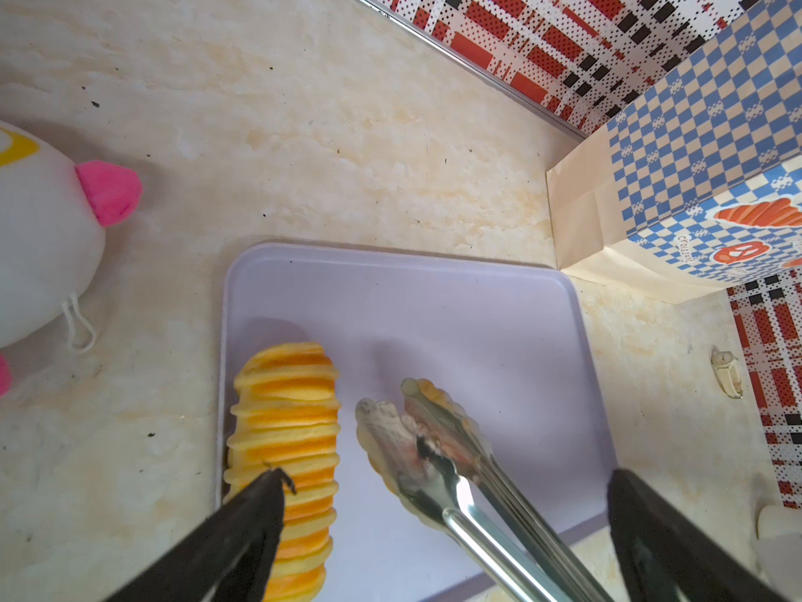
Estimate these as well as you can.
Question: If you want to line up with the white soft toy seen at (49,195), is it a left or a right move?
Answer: Left.

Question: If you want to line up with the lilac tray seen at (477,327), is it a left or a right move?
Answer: Right.

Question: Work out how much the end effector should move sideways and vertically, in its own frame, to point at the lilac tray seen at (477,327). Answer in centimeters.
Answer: Right 4 cm and down 10 cm.

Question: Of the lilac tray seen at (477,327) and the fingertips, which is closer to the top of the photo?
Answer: The lilac tray seen at (477,327).

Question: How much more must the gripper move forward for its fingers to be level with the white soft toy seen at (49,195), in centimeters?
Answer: 11 cm.

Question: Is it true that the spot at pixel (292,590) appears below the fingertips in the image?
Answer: Yes.

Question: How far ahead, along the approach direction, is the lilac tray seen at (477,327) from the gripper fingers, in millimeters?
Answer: 241 mm.

